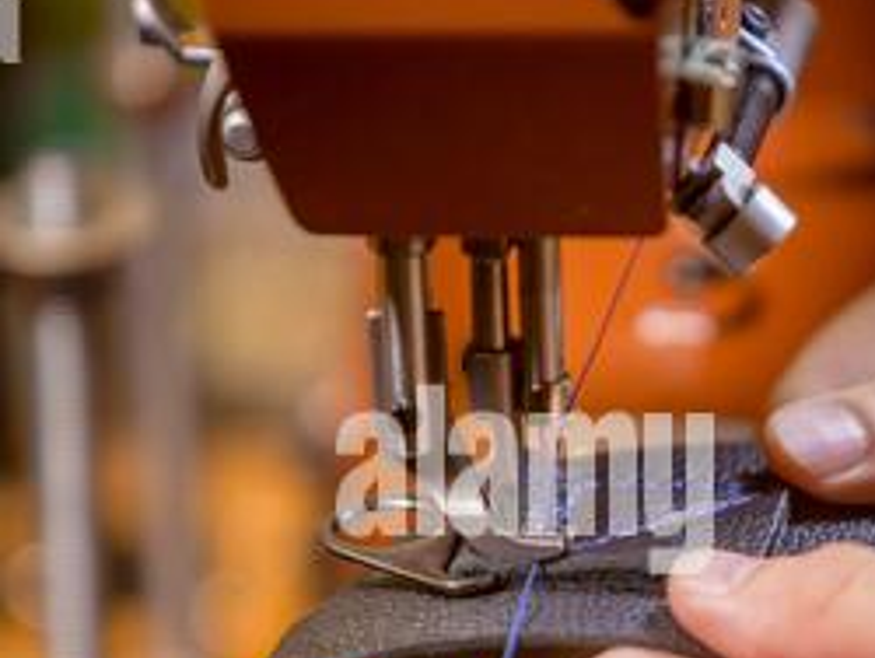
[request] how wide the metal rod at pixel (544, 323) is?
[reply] 6mm.
